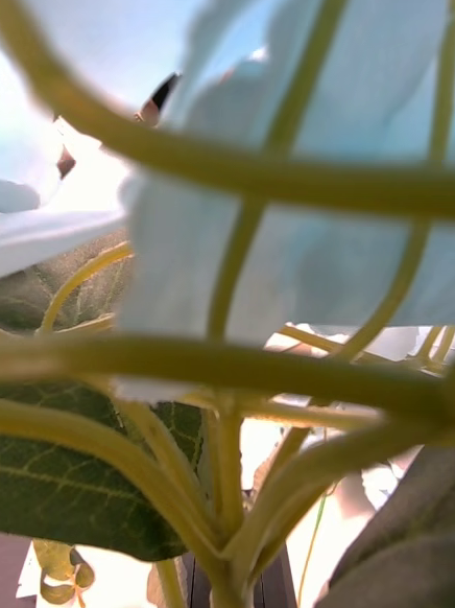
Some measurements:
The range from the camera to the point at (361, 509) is 41 centimetres.
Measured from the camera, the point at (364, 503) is 41 centimetres away.
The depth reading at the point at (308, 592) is 38 centimetres.
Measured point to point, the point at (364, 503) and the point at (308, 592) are 10 centimetres apart.
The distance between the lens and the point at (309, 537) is 41 centimetres.
